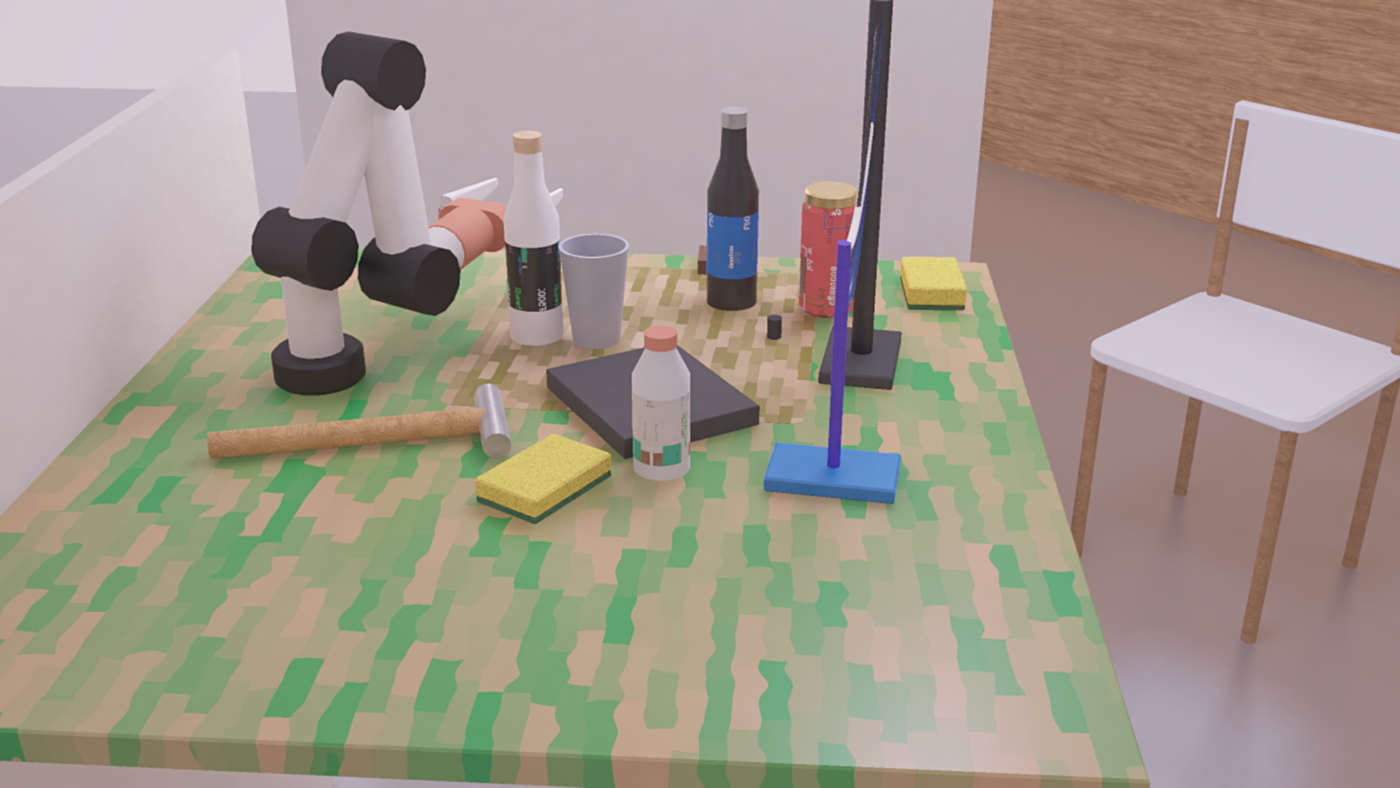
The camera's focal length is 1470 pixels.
Which one's nearer, the cap near [774, 327] or pixel [337, 527]? Tell me briefly. Looks like pixel [337, 527].
Depth ordering question: pixel [525, 240] in front of the bottle near [661, 408] relative to the camera? no
is the sponge near [543, 478] nearer to camera compared to the cup near [595, 287] yes
From pixel [337, 527], how far is the bottle near [661, 408]? Round it. Tell me briefly. 0.3 m or so.
Camera-to-pixel [626, 465] range? Round it. Tell me briefly. 1.4 m.
